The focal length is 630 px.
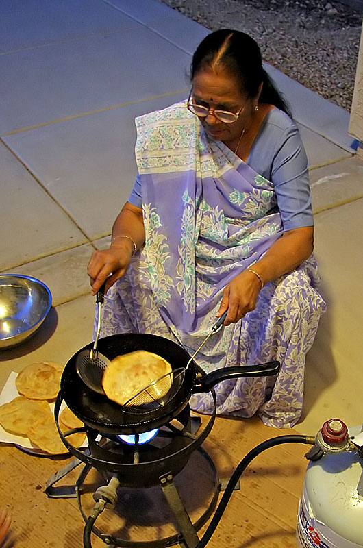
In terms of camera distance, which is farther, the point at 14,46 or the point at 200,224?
the point at 14,46

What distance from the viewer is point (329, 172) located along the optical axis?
9.28ft

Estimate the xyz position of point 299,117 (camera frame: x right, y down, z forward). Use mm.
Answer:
(617, -817, 3266)

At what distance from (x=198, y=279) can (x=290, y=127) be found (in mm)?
471

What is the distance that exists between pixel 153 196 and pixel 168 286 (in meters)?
0.24

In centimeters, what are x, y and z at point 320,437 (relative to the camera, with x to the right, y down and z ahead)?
(24, 28, 107)

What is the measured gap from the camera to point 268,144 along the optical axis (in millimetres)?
1563

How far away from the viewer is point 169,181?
1647 mm

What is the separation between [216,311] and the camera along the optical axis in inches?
65.9

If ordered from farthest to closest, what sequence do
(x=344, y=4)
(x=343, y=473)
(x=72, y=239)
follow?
(x=344, y=4), (x=72, y=239), (x=343, y=473)

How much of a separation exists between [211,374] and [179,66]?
2844 millimetres

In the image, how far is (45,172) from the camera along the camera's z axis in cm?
290

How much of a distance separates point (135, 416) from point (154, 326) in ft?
1.80

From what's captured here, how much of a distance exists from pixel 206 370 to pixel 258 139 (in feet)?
2.17

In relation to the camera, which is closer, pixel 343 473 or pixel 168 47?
pixel 343 473

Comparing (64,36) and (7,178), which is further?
(64,36)

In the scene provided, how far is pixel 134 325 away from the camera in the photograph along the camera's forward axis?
1810 millimetres

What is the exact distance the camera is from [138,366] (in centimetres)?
132

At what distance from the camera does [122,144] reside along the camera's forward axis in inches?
121

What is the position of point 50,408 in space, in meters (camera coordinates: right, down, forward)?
(-0.38, 0.38, 1.79)

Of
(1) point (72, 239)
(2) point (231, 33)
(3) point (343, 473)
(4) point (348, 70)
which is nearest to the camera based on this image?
(3) point (343, 473)

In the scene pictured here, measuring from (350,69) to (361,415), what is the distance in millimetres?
2579

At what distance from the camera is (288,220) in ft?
5.19
